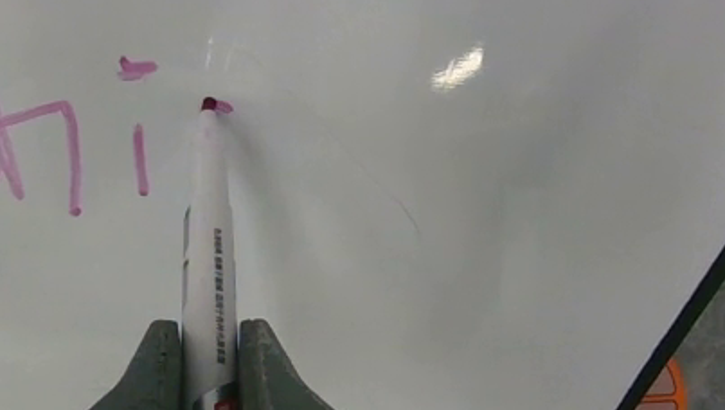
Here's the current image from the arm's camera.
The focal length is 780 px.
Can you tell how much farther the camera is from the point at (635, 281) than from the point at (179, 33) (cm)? The depth gap between the point at (179, 33) and the farther point at (635, 281) is 6.2 centimetres.
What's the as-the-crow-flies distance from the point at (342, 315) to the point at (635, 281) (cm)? The actual distance between the point at (342, 315) and the point at (635, 281) is close to 8.3 centimetres.
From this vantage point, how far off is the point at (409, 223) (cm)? The distance from the camera to the point at (409, 223) is 21.4 centimetres.
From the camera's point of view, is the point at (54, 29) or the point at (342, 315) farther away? Seen from the camera, of the point at (342, 315) and the point at (54, 29) the further one is the point at (342, 315).
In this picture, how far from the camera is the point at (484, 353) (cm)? The point at (484, 353) lies at roughly 24.9 centimetres from the camera.
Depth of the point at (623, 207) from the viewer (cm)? The point at (623, 207) appears at a camera distance of 21.7 centimetres.
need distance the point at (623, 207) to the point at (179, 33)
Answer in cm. The segment joining the point at (623, 207) and the point at (179, 33) has a length of 12.3 centimetres.
